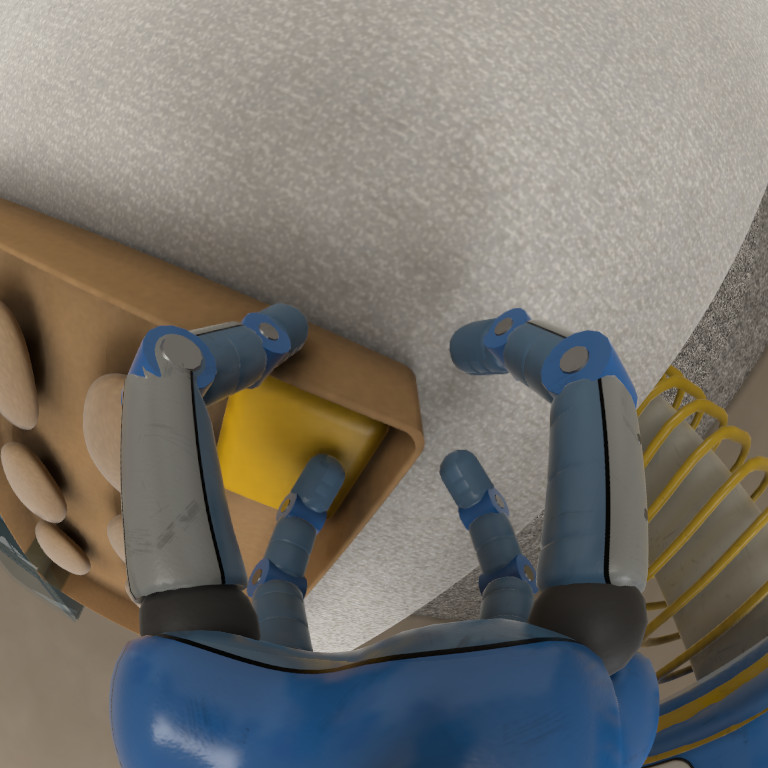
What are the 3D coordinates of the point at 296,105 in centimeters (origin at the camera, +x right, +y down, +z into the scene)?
(-3.4, -10.8, 10.5)

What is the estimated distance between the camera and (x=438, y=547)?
239mm

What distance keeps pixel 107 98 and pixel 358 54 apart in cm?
12.1

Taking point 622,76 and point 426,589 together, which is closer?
point 622,76

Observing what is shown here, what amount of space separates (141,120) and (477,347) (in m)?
0.17

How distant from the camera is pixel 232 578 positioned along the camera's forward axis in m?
0.04

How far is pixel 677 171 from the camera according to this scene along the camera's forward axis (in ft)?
0.35

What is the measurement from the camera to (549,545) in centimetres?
4.6

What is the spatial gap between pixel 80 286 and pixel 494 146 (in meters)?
0.17

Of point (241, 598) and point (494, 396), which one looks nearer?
point (241, 598)

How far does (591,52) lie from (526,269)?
0.11 m

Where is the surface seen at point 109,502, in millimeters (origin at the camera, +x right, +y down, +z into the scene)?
(-233, 101, 226)

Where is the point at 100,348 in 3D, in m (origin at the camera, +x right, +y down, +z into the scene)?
(-0.160, -0.020, 0.154)

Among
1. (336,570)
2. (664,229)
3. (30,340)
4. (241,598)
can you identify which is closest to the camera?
(241,598)

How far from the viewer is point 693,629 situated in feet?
0.71

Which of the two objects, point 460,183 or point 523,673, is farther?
point 460,183

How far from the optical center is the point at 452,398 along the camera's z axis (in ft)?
0.57

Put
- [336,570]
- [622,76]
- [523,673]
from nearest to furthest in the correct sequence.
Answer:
1. [523,673]
2. [622,76]
3. [336,570]

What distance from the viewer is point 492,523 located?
0.418 ft

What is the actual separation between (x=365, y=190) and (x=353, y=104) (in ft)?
0.12

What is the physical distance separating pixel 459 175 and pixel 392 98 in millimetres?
41

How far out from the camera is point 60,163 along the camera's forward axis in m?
0.10

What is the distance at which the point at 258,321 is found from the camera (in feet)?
0.31
